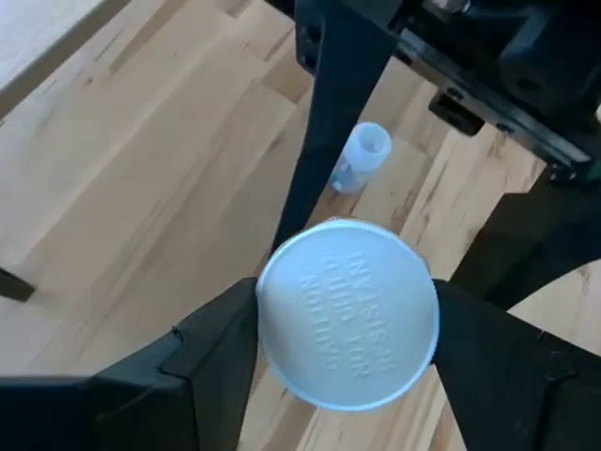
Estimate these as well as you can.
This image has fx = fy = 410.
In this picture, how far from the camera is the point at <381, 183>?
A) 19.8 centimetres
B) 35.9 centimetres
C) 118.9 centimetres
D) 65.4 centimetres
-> B
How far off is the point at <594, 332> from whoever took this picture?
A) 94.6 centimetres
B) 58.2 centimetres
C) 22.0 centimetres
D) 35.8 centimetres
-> D
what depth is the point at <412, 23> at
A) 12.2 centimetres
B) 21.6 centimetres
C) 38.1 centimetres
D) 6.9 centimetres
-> A
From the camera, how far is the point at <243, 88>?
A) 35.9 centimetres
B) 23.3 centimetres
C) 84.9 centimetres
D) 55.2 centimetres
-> A
